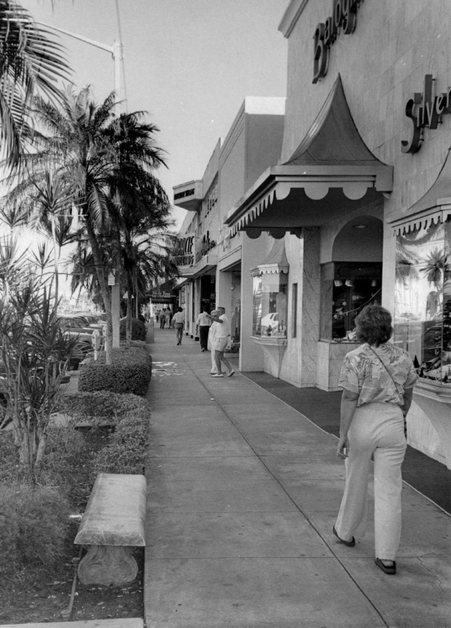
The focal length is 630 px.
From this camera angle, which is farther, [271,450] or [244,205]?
[244,205]

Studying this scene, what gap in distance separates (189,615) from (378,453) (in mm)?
1633

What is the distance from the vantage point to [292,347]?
1405 centimetres

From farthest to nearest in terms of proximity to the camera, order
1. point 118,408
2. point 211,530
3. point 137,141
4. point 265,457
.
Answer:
point 137,141, point 118,408, point 265,457, point 211,530

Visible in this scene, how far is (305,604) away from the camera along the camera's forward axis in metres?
3.79

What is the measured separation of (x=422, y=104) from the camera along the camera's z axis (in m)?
7.37

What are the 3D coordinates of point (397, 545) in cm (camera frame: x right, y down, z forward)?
(115, 155, 426)

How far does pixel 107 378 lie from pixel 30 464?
513 cm

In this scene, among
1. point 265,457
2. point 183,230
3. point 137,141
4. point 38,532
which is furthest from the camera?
point 183,230

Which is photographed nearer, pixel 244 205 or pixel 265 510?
pixel 265 510

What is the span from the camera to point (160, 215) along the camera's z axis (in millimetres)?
25594

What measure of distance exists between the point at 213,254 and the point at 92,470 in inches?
739

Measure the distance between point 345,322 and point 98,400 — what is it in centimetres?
555

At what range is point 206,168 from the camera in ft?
97.2

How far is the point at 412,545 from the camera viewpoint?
475cm

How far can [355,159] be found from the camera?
873 cm

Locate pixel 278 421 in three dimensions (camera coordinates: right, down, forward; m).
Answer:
(0.82, 1.65, 9.74)

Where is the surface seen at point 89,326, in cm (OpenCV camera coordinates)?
(-574, 52, 2686)

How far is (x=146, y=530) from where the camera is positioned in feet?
16.5

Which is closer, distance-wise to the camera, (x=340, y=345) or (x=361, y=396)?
(x=361, y=396)

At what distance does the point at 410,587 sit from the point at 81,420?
5609 mm

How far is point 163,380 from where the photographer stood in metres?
15.0

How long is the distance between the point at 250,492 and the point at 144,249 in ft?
82.4
